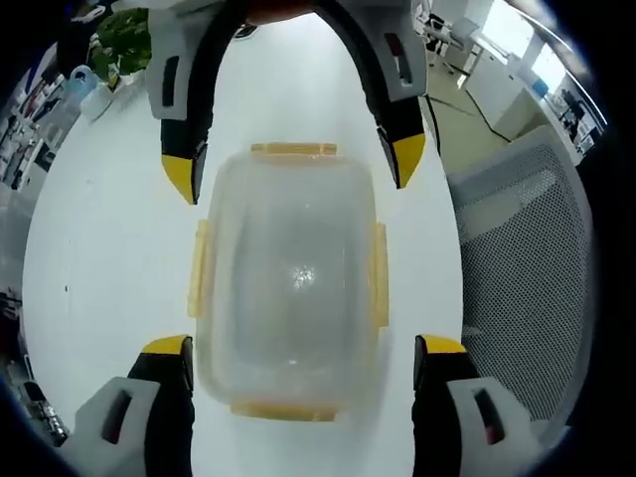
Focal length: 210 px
the surface at column 448, row 378 range from camera: 58 millimetres
the surface at column 218, row 249 range from camera: 192 millimetres
the surface at column 324, row 418 range from camera: 149 millimetres
the surface at column 255, row 386 range from camera: 157 millimetres
the surface at column 191, row 288 range from camera: 177 millimetres
the surface at column 181, row 128 range from camera: 77 millimetres
depth reading for the surface at column 315, row 229: 201 millimetres
